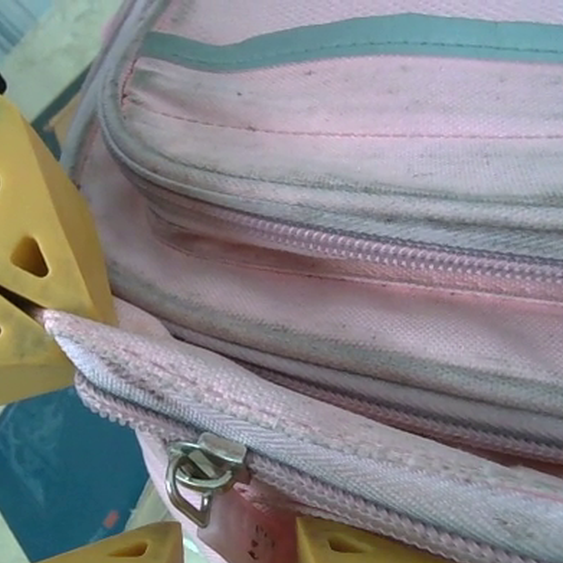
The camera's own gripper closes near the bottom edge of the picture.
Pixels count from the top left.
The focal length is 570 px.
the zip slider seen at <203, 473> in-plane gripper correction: 0.5 centimeters left / 1.8 centimeters up
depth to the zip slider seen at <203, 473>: 8.4 centimeters
